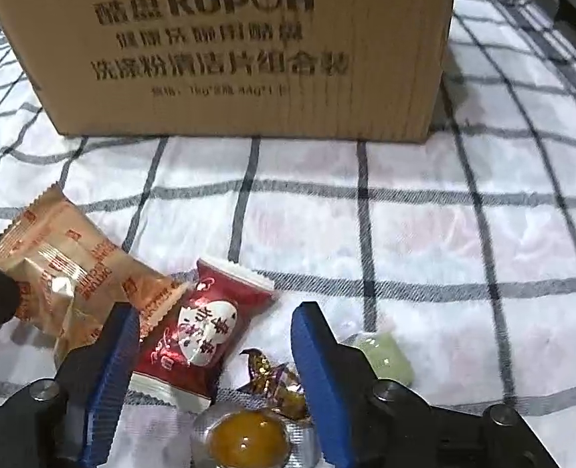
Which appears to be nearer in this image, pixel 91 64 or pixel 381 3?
pixel 381 3

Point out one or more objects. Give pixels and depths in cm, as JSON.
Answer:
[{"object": "orange jelly cup", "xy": [249, 443], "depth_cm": 13.0}, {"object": "tan biscuit pack", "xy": [62, 256], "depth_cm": 14.4}, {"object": "red packet", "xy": [203, 329], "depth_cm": 15.0}, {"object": "gold-wrapped candy", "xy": [269, 376], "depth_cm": 14.3}, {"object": "green candy", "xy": [387, 356], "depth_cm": 15.0}, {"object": "open-topped cardboard box", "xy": [229, 22], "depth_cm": 16.6}]

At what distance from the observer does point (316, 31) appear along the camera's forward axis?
0.17 metres

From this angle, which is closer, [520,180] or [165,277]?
[165,277]

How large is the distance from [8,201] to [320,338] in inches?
8.51

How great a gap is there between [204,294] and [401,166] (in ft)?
0.41

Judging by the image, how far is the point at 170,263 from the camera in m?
0.19

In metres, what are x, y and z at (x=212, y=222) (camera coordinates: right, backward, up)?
(-0.037, -0.200, 0.005)

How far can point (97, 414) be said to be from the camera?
2.83 inches

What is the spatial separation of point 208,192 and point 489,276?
147mm

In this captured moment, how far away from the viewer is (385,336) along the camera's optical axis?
15.6 cm

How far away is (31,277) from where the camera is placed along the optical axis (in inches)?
5.56

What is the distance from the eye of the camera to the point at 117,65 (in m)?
0.19

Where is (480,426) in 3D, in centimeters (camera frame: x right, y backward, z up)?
(4.2, -7.3, -4.0)

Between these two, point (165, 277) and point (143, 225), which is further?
point (143, 225)

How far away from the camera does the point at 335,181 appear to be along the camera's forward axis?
21.2 cm

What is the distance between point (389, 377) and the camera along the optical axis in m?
0.14

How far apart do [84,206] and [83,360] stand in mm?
146
